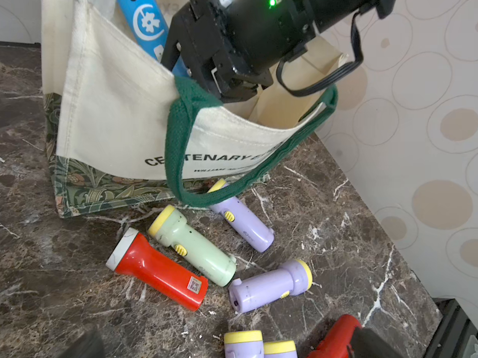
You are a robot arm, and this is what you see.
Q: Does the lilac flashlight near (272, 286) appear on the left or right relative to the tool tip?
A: Right, no doubt.
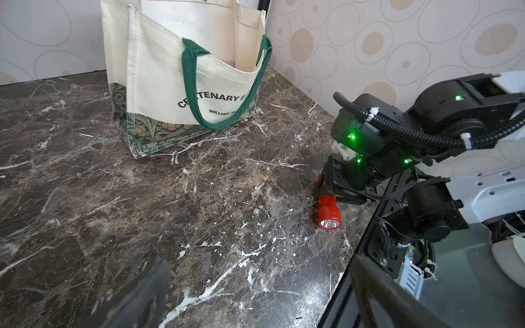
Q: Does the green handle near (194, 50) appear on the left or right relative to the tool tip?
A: Left, no doubt.
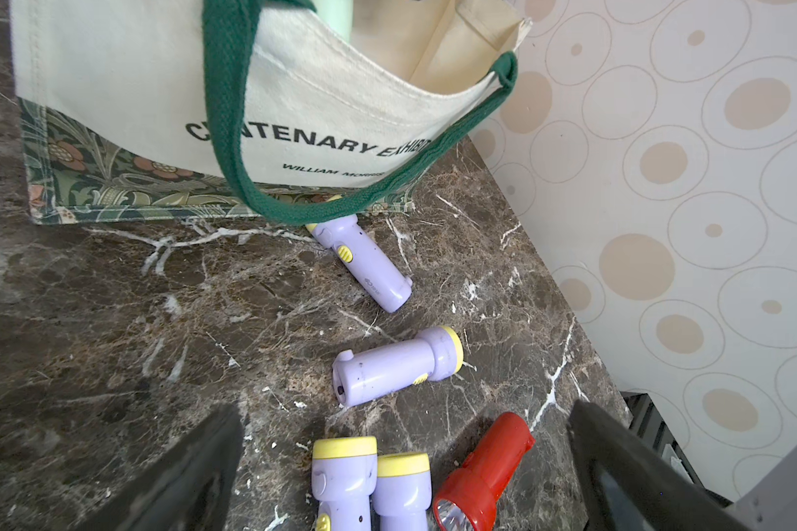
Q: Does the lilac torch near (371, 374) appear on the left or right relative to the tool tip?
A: Left, no doubt.
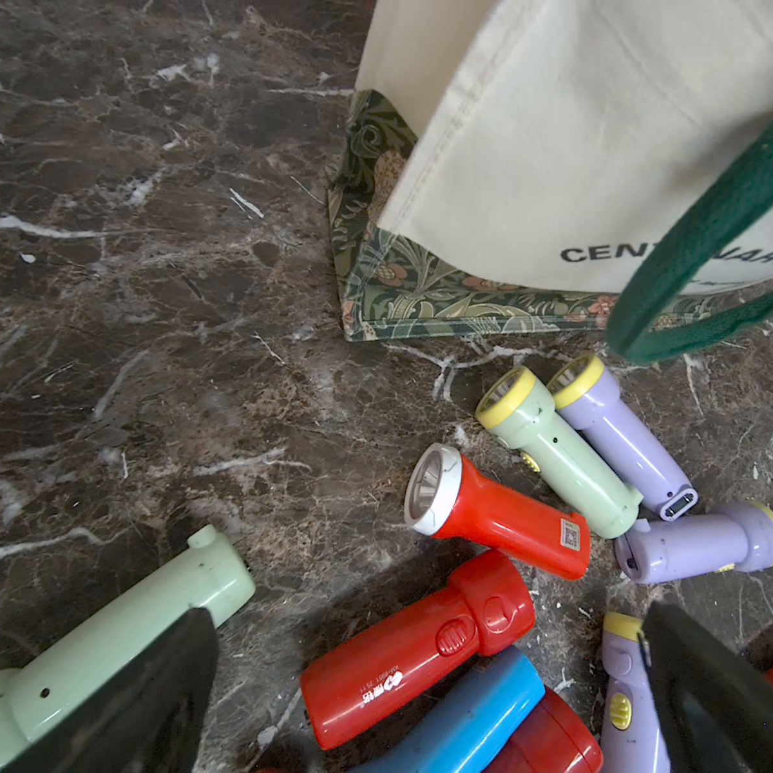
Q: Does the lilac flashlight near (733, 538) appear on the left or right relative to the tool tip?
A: Right, no doubt.
